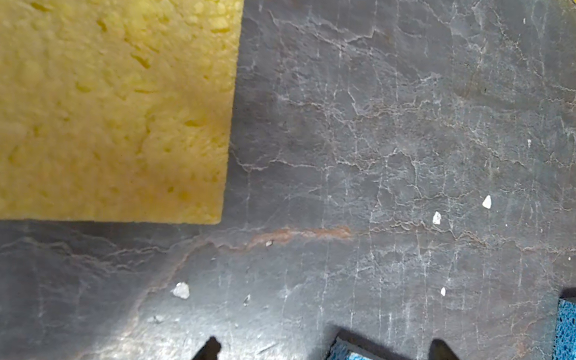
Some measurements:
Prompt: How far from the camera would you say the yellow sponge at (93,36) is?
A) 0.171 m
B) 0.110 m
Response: B

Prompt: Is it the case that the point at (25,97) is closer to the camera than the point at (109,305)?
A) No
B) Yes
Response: B

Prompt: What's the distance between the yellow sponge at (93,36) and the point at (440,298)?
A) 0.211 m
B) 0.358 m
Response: A

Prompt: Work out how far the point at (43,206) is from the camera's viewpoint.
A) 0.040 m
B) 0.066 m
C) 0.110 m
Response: C

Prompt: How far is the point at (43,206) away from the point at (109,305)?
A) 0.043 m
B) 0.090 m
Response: A

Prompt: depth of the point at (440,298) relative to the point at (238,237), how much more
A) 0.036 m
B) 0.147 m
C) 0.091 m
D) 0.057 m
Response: D

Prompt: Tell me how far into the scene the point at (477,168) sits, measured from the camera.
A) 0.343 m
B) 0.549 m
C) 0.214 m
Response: C

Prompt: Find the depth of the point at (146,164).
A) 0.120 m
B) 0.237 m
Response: A

